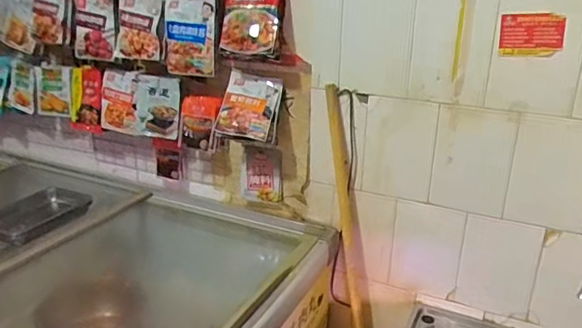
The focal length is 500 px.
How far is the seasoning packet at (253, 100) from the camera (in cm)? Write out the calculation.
Endpoints: (256, 75), (240, 137)
True span ≈ 19.2 cm
Apparent span = √((256 − 240)² + (137 − 75)²) = 64 px
Depth = focal length × true span ÷ apparent span = 500 × 19.2 ÷ 64 = 150.0 cm
